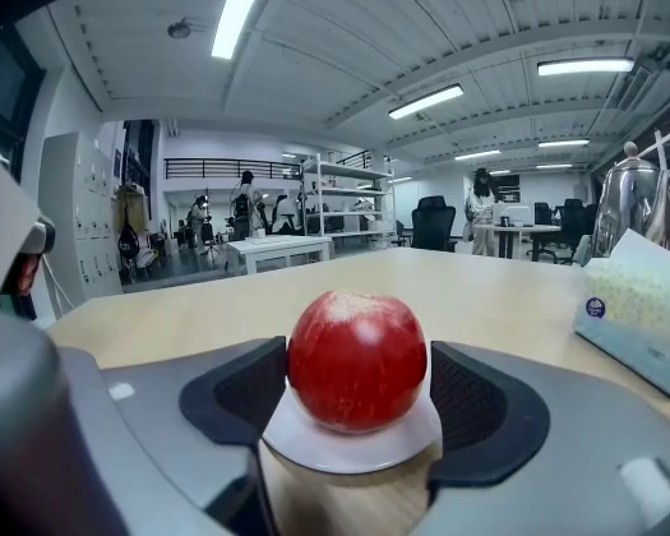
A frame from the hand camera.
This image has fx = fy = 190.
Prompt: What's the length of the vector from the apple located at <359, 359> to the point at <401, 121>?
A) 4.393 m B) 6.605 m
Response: A

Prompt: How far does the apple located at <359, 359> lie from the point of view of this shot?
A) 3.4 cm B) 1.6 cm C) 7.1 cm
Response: C

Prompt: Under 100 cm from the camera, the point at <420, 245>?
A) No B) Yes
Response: A

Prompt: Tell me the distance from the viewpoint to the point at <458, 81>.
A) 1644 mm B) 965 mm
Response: A

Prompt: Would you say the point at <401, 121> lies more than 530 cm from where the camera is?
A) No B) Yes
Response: A

